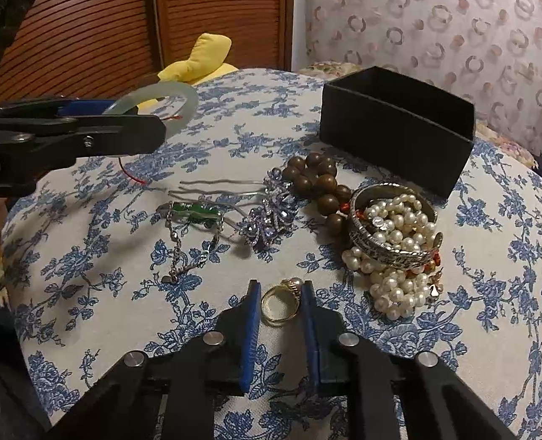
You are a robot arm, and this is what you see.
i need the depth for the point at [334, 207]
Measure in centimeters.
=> about 15.1 cm
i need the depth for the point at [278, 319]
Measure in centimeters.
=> about 12.3 cm
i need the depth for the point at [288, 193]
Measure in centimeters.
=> about 17.5 cm
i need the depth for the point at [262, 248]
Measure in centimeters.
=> about 15.2 cm
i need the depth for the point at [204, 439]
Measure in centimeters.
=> about 3.9 cm
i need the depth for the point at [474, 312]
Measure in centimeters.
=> about 11.3 cm
